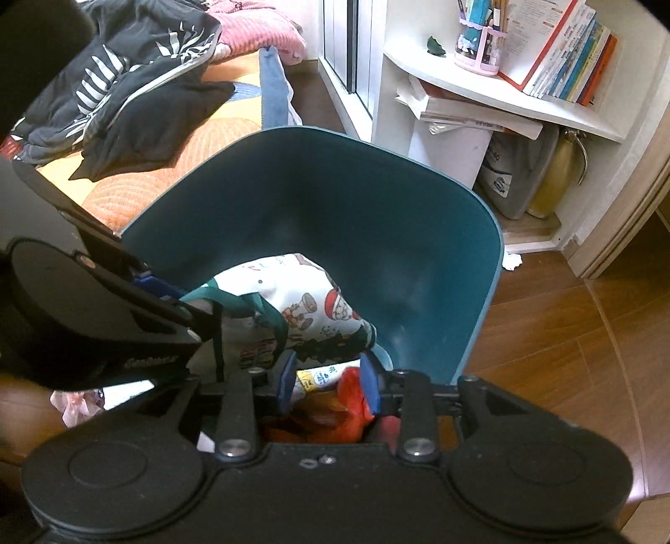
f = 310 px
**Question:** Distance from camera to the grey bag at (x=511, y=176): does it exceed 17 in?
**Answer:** yes

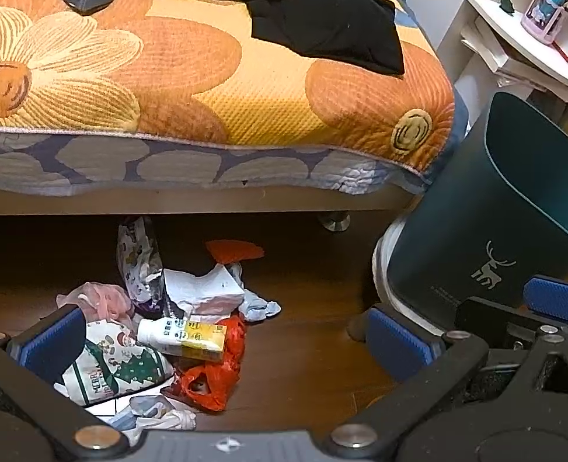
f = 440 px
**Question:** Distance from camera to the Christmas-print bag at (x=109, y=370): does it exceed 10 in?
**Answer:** yes

